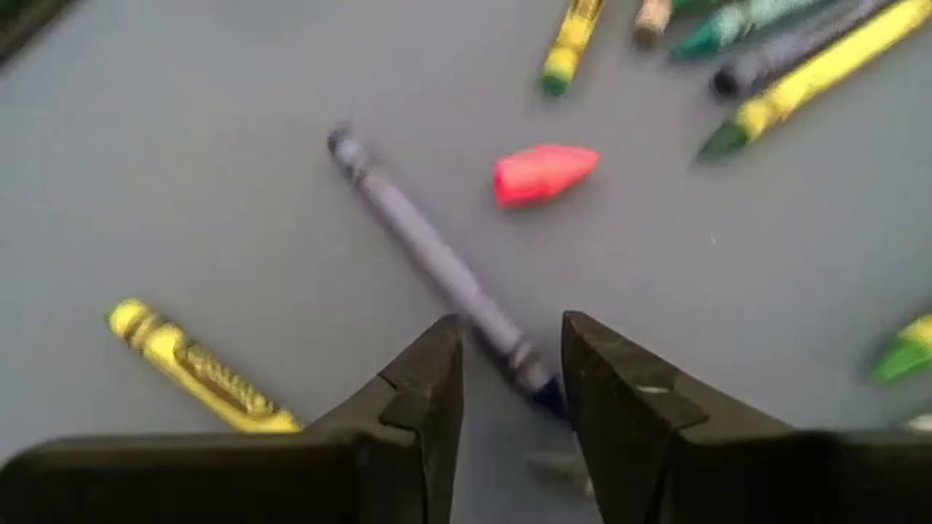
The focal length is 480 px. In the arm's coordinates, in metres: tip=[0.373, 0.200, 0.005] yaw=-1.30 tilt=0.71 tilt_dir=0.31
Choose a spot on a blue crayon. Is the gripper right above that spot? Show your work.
Blue crayon: pixel (535, 377)
Where the gripper would land: (511, 341)
Gap right in the image ≈ 0.005 m
Gap up in the image ≈ -0.009 m
Image right, in the arm's axes = (cos(yaw), sin(yaw)) = (cos(-1.30), sin(-1.30)) = (0.267, -0.964)
Image up, in the arm's axes = (-sin(yaw), cos(yaw)) = (0.964, 0.267)
Move = gap right × image right + gap up × image up = 0.005 × (0.267, -0.964) + (-0.009) × (0.964, 0.267) = (-0.007, -0.007) m
New position = tip + move = (0.373, 0.200) + (-0.007, -0.007) = (0.366, 0.193) m
Distance to move = √((-0.007)² + (-0.007)²) = 0.010 m
Lined up (within 0.02 m)? 0.010 < 0.02, so yes
